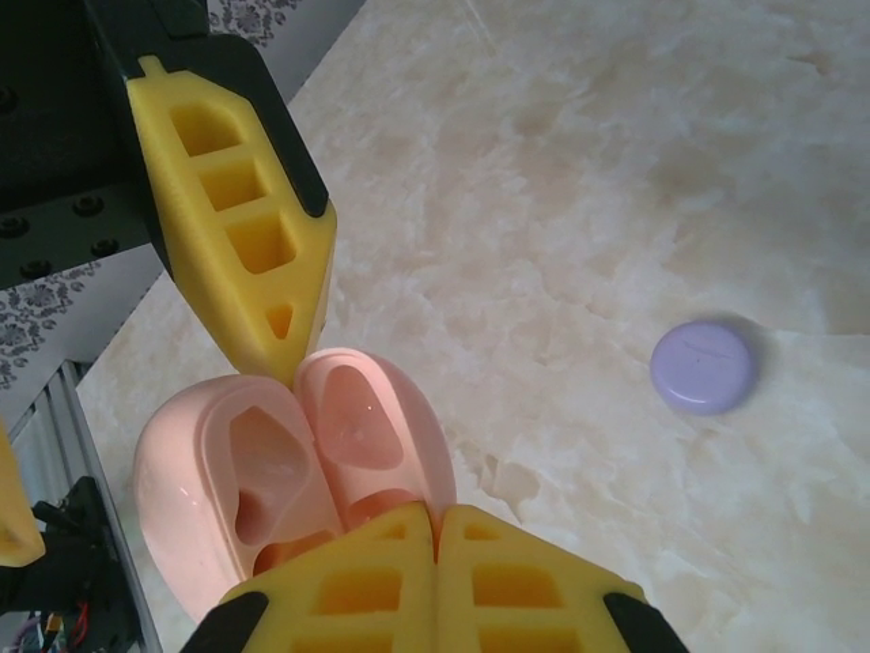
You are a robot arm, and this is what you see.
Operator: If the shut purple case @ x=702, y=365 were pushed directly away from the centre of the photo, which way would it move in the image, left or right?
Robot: right
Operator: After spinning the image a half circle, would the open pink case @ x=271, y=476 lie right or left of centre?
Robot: right
